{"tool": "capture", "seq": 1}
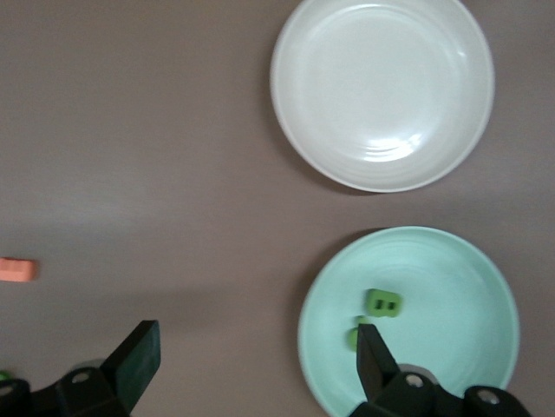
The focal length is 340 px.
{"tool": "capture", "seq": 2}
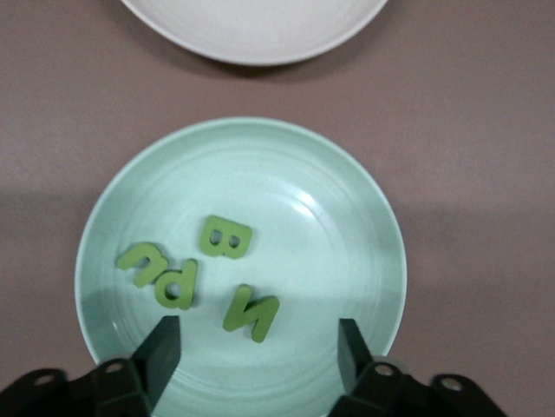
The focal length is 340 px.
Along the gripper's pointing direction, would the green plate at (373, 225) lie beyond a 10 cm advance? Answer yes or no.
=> no
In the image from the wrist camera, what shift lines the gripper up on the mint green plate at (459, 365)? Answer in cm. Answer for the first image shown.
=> right by 18.2 cm, down by 9.8 cm
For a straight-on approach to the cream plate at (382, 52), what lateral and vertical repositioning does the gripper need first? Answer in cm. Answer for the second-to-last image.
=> right by 10.8 cm, up by 20.0 cm
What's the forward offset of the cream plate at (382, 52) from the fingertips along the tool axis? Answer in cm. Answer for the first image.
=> 17.2 cm
